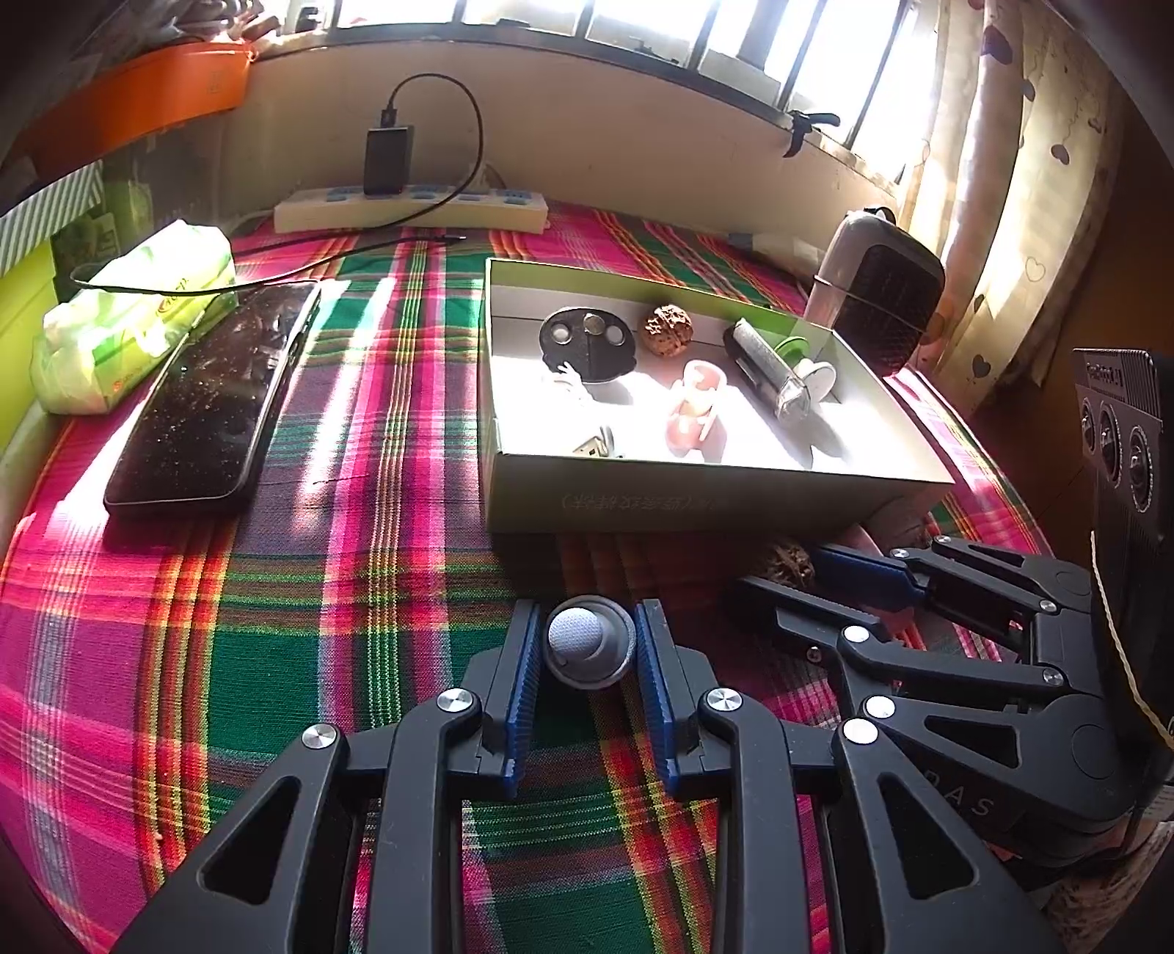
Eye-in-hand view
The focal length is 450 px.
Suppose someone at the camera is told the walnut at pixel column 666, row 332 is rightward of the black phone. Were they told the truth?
yes

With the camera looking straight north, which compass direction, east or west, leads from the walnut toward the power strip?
west

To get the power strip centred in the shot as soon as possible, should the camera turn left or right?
left

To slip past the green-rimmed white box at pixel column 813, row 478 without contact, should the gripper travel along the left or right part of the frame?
left

